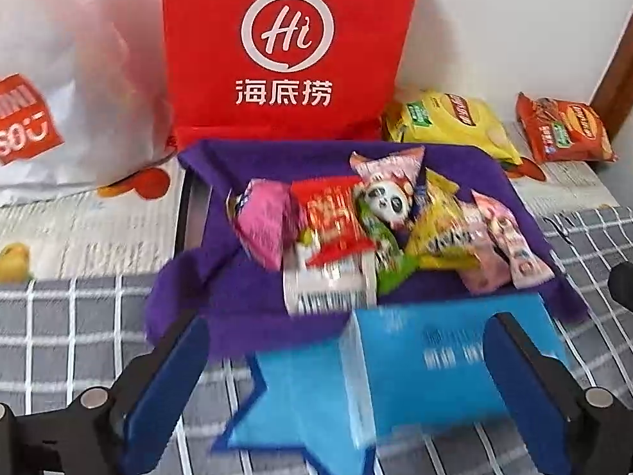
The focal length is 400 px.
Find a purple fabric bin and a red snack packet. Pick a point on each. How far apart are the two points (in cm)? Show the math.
Purple fabric bin: at (212, 278), depth ~ 30.7 cm
Red snack packet: at (326, 200), depth ~ 29.9 cm
Difference across the image ~ 11.4 cm
Depth difference = 30.7 - 29.9 = 0.8 cm
Total distance = sqrt(difference across the image**2 + depth difference**2) = sqrt(11.4**2 + 0.8**2) = 11.4 cm
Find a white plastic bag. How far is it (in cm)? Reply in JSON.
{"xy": [23, 78], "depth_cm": 23.5}
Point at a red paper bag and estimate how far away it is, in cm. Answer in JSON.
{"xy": [290, 3], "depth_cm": 31.1}
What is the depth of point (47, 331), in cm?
23.8
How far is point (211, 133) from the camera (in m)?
0.387
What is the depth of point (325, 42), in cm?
34.6
